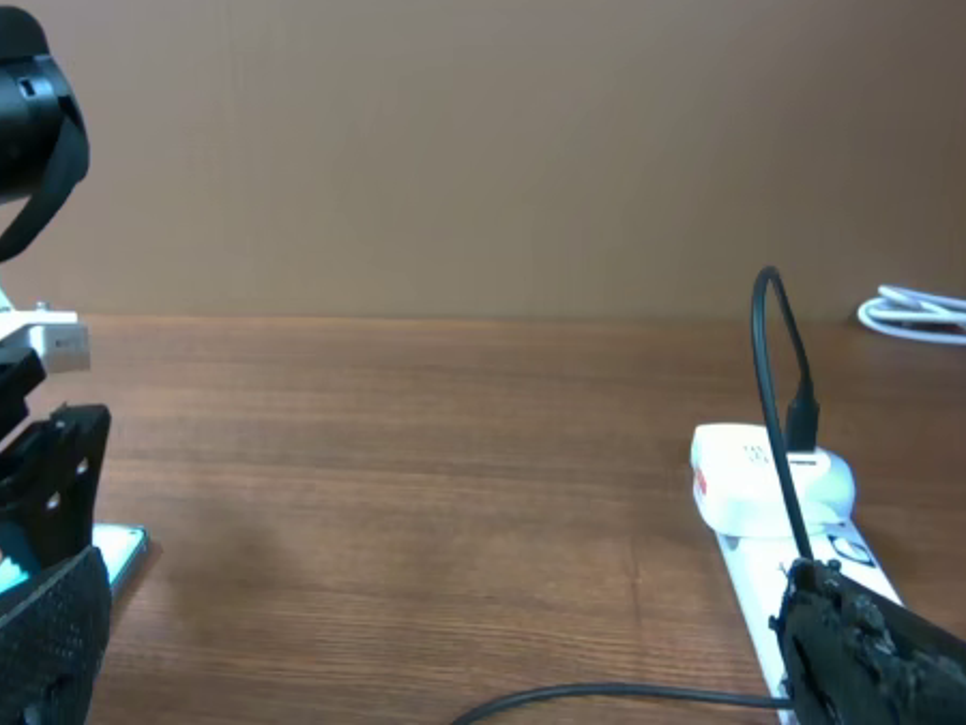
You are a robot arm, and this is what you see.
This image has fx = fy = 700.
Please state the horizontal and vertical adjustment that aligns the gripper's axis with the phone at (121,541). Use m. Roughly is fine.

0.17 m left, 0.18 m down

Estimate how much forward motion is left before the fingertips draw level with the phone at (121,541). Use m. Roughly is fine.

around 0.22 m

